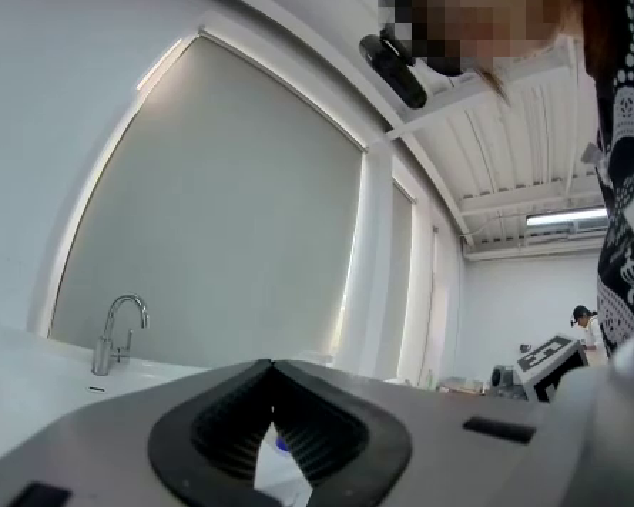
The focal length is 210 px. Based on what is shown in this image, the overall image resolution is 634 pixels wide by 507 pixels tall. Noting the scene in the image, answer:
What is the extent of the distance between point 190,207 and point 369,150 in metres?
1.715

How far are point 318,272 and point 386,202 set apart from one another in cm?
90.5

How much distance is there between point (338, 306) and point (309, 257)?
441 millimetres

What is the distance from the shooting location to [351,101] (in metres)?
1.579

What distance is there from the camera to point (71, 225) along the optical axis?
0.450 m

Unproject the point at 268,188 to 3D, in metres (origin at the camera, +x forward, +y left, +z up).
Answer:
(1.136, 0.259, 0.361)

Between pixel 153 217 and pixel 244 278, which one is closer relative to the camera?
pixel 153 217

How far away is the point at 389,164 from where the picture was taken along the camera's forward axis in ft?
6.332

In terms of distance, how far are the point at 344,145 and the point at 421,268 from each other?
154.9 centimetres

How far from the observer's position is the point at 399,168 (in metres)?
2.193

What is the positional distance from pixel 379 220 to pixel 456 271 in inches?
96.84

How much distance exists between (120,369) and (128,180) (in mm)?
719

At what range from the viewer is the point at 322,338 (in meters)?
1.373

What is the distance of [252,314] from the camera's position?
3.304 feet

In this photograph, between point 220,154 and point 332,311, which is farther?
point 332,311

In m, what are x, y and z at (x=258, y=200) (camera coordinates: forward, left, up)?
(1.083, 0.301, 0.285)

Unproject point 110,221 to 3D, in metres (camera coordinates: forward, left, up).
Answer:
(0.576, 0.770, 0.130)

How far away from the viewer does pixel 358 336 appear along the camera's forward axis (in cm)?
143.3

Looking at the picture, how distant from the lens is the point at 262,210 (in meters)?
1.098

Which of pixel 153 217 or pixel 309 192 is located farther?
pixel 309 192

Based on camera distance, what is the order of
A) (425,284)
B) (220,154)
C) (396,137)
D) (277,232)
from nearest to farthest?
(220,154) < (277,232) < (396,137) < (425,284)

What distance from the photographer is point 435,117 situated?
5.327 ft

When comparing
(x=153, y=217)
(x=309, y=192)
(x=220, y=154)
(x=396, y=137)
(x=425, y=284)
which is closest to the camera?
(x=153, y=217)
